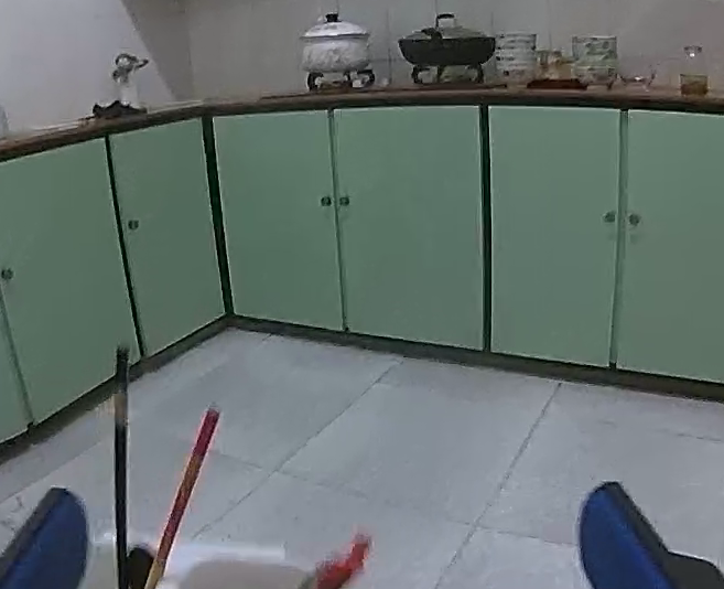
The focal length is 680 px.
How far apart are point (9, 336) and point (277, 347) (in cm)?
88.3

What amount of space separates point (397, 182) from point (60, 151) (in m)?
0.926

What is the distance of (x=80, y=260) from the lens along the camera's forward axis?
172.6cm

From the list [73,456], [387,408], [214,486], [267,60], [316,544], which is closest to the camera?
[316,544]

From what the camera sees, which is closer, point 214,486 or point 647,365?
point 214,486

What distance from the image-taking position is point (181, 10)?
2649 millimetres

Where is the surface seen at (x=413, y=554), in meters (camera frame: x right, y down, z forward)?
(0.100, 0.484, 1.199)

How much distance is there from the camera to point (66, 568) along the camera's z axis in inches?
3.84

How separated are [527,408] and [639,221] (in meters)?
0.556

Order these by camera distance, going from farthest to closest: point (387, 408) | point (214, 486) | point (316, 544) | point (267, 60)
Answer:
point (267, 60) → point (387, 408) → point (214, 486) → point (316, 544)

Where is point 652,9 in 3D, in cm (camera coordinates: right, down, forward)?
(91.3, -88.7, 184.0)

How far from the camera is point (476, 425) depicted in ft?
5.391

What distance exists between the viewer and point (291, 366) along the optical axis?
2036 millimetres

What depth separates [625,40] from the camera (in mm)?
1917

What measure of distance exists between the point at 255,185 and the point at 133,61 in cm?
76.5

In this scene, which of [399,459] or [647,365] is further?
[647,365]

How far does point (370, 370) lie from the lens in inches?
78.18

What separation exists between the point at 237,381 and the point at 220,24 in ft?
5.088

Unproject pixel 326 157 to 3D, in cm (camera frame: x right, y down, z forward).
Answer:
(-10.2, -40.3, 196.4)

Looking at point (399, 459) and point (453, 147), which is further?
point (453, 147)

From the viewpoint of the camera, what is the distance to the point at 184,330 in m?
2.149

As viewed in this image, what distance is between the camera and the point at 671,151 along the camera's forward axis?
1479mm

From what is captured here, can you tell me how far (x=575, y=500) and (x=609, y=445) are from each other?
24.2cm
